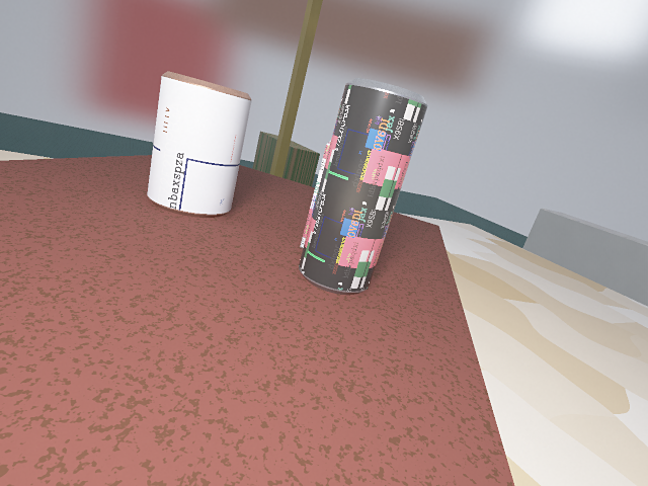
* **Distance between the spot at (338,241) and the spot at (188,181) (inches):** 5.9
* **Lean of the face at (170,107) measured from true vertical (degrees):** 0
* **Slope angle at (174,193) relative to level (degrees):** 90
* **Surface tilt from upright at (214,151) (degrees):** 0
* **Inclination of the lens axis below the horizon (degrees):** 17
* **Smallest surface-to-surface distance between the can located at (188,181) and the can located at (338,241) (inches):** 4.0
